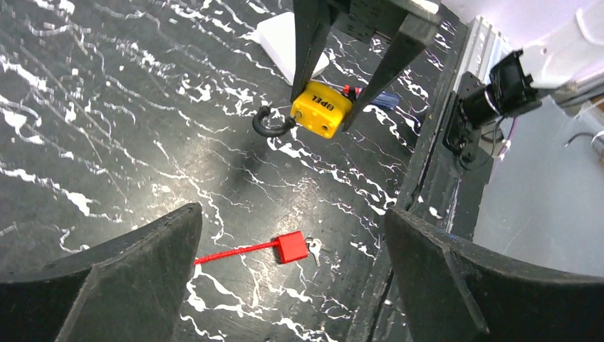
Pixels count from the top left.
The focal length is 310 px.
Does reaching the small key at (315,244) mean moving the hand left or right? Pretty sure it's right.
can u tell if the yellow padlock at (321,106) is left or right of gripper The yellow padlock at (321,106)? right.
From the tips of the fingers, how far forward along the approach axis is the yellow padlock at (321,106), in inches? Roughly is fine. 5 in ahead.
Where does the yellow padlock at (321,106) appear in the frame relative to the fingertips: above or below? The yellow padlock at (321,106) appears above the fingertips in the frame.
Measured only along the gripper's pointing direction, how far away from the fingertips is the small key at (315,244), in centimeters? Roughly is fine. Approximately 10 cm.
